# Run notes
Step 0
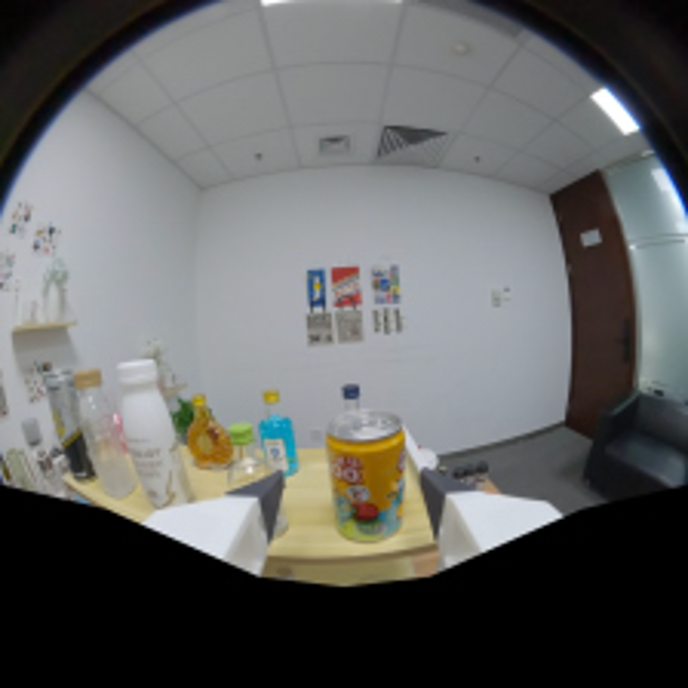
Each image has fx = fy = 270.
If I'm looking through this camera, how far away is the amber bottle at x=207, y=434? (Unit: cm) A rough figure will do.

28 cm

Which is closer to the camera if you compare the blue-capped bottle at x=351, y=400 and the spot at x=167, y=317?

the blue-capped bottle at x=351, y=400

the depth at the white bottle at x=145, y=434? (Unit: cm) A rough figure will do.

16 cm

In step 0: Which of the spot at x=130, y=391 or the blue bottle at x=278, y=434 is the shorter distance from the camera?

the spot at x=130, y=391

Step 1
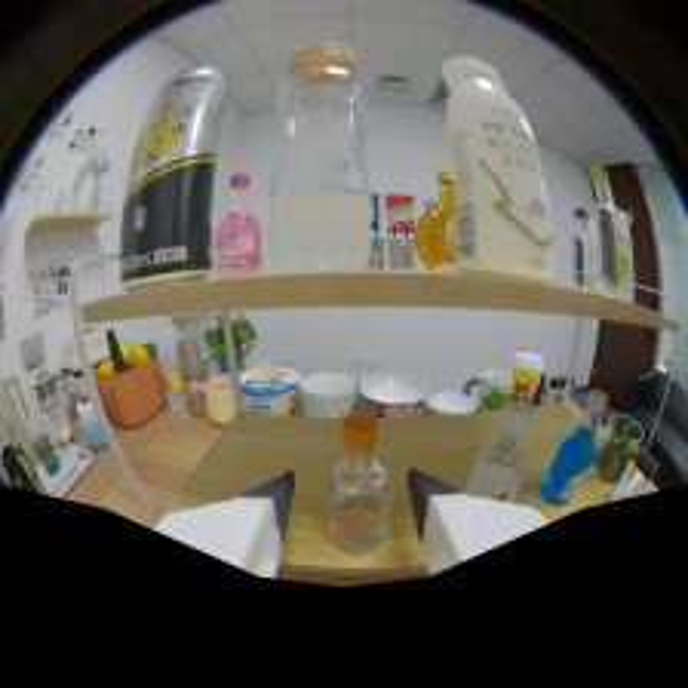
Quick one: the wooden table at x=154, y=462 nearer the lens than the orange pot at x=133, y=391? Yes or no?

yes

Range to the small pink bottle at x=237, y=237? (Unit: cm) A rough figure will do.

20 cm

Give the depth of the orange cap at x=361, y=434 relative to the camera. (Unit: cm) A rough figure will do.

12 cm

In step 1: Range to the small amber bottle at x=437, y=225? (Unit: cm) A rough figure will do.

19 cm

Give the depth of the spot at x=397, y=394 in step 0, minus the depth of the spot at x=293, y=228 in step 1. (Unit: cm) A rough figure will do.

193 cm

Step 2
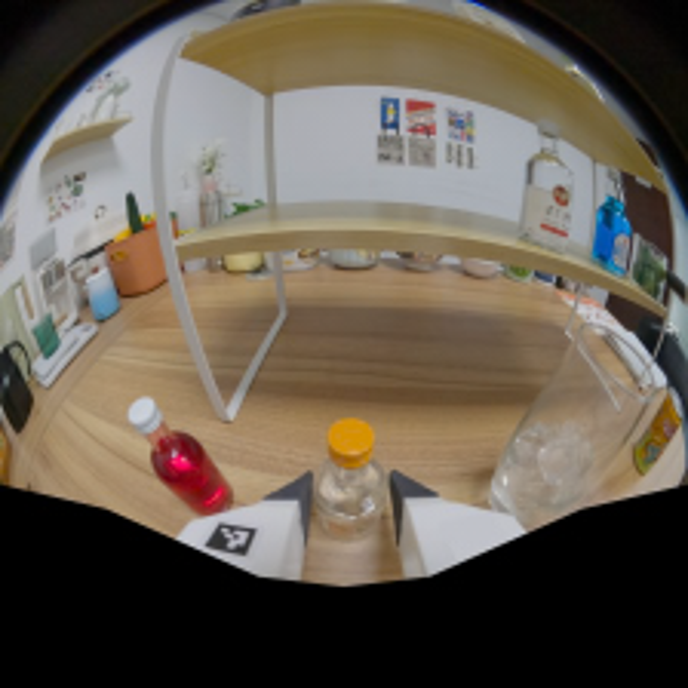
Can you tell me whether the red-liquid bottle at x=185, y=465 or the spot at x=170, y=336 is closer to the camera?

the red-liquid bottle at x=185, y=465

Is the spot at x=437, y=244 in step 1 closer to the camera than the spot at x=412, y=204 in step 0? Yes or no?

yes

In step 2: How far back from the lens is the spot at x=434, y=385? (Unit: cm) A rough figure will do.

26 cm

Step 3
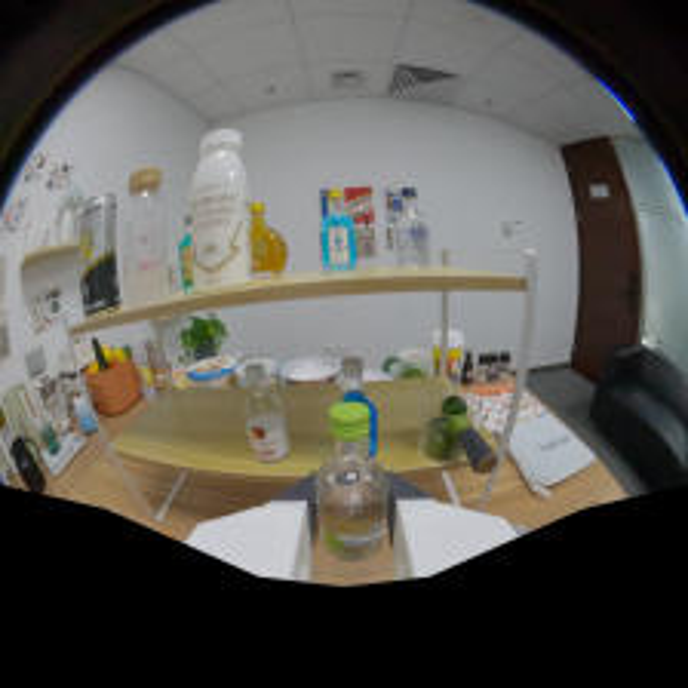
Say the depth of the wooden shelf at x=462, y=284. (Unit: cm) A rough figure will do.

17 cm

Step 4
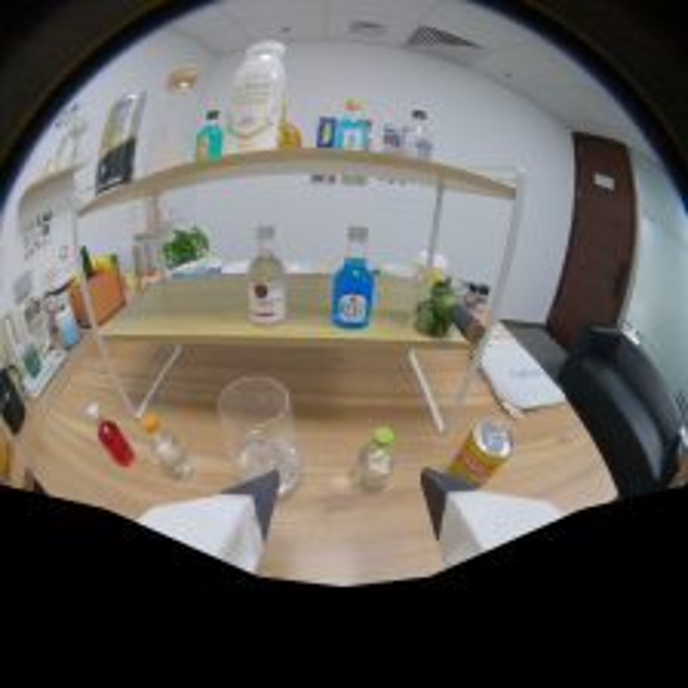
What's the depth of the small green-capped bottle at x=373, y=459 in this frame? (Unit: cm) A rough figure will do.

24 cm

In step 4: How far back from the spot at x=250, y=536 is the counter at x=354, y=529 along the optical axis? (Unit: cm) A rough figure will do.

16 cm

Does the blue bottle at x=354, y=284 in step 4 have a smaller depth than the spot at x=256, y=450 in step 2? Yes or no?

no

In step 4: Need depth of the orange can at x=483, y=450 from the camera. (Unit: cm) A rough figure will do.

22 cm

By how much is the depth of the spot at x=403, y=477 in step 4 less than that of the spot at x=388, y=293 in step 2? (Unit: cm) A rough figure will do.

15 cm

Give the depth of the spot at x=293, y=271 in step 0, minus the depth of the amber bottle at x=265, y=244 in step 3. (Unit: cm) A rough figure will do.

166 cm

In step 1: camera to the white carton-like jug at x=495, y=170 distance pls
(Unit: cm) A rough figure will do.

8 cm

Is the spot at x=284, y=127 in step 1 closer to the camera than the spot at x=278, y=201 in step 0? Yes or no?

yes

